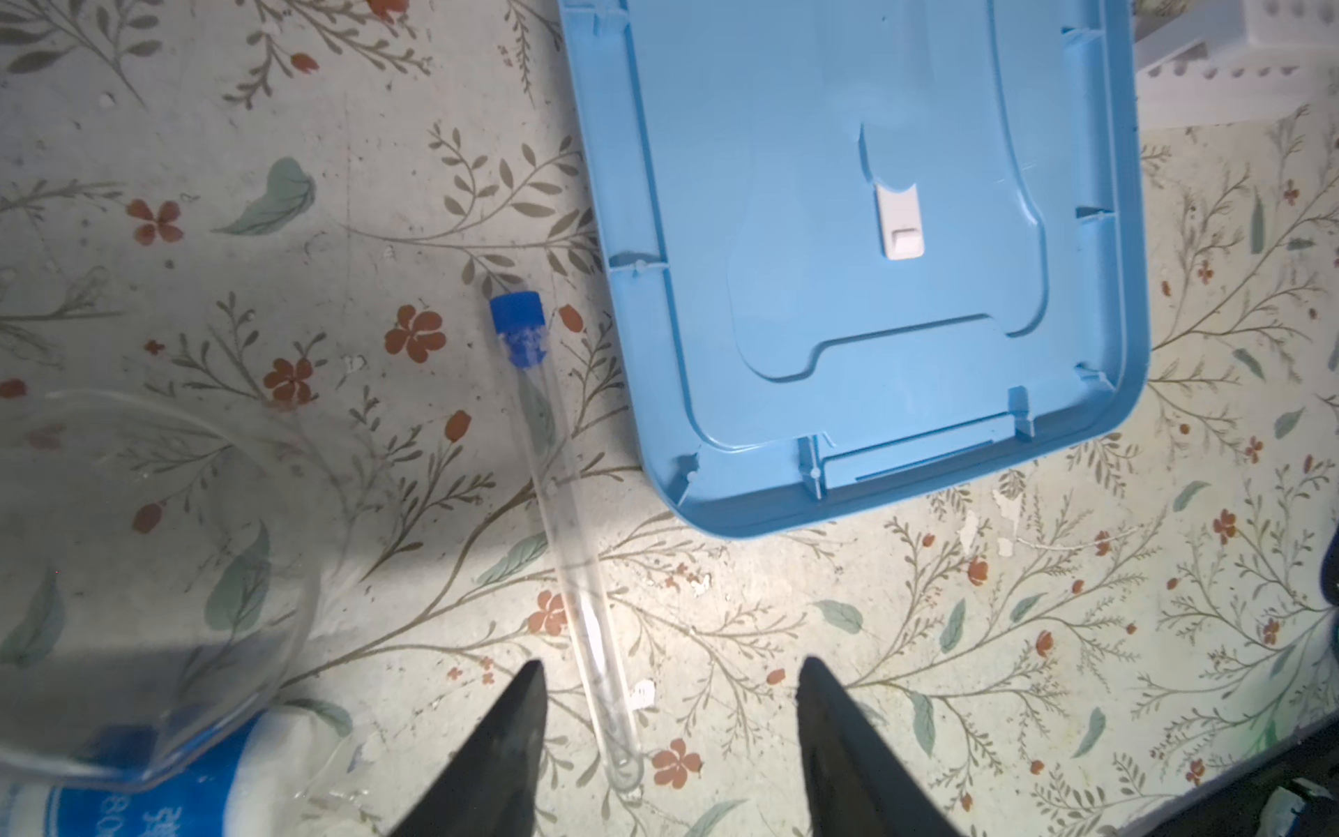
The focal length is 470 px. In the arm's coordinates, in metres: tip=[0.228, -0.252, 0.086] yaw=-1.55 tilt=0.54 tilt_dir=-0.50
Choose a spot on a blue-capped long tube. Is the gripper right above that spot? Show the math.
Blue-capped long tube: pixel (563, 507)
Spot straight below the gripper: (604, 573)
Offset right in the picture ≈ -0.015 m
Offset up in the picture ≈ 0.022 m
Picture right, in the arm's axes = (cos(yaw), sin(yaw)) = (cos(-1.55), sin(-1.55)) = (0.021, -1.000)
Picture up, in the arm's axes = (-sin(yaw), cos(yaw)) = (1.000, 0.021)
Move = offset right · picture right + offset up · picture up = -0.015 · (0.021, -1.000) + 0.022 · (1.000, 0.021) = (0.022, 0.015) m
New position = tip + move = (0.228, -0.252) + (0.022, 0.015) = (0.250, -0.237) m
Distance to move = √(0.022² + 0.015²) = 0.027 m
Lined up (within 0.02 m)? 0.027 ≥ 0.02, so no
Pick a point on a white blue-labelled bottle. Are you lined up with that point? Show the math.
White blue-labelled bottle: pixel (182, 798)
Spot straight below the gripper: (604, 573)
Offset right in the picture ≈ -0.104 m
Offset up in the picture ≈ -0.032 m
Picture right, in the arm's axes = (cos(yaw), sin(yaw)) = (cos(-1.55), sin(-1.55)) = (0.021, -1.000)
Picture up, in the arm's axes = (-sin(yaw), cos(yaw)) = (1.000, 0.021)
Move = offset right · picture right + offset up · picture up = -0.104 · (0.021, -1.000) + (-0.032) · (1.000, 0.021) = (-0.034, 0.103) m
New position = tip + move = (0.228, -0.252) + (-0.034, 0.103) = (0.194, -0.149) m
Distance to move = √((-0.034)² + 0.103²) = 0.108 m
Lined up (within 0.02 m)? 0.108 ≥ 0.02, so no
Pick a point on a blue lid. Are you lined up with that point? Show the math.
Blue lid: pixel (870, 291)
Spot straight below the gripper: (604, 573)
Offset right in the picture ≈ 0.104 m
Offset up in the picture ≈ 0.098 m
Picture right, in the arm's axes = (cos(yaw), sin(yaw)) = (cos(-1.55), sin(-1.55)) = (0.021, -1.000)
Picture up, in the arm's axes = (-sin(yaw), cos(yaw)) = (1.000, 0.021)
Move = offset right · picture right + offset up · picture up = 0.104 · (0.021, -1.000) + 0.098 · (1.000, 0.021) = (0.100, -0.102) m
New position = tip + move = (0.228, -0.252) + (0.100, -0.102) = (0.328, -0.354) m
Distance to move = √(0.100² + (-0.102)²) = 0.143 m
Lined up (within 0.02 m)? 0.143 ≥ 0.02, so no
